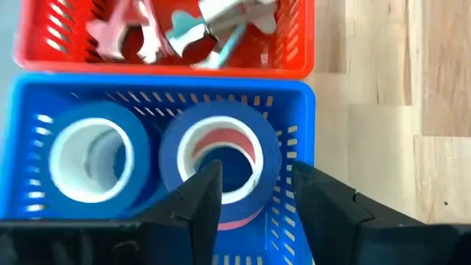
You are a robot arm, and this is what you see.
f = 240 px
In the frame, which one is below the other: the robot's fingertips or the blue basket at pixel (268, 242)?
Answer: the blue basket at pixel (268, 242)
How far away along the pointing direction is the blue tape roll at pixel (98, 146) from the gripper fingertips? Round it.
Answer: 3 centimetres
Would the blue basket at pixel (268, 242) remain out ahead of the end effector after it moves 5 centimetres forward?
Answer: no
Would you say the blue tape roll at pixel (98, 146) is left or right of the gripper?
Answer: left
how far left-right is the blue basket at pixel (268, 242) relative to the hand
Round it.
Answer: right by 1 centimetre
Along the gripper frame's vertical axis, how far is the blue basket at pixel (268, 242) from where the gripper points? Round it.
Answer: down by 6 centimetres
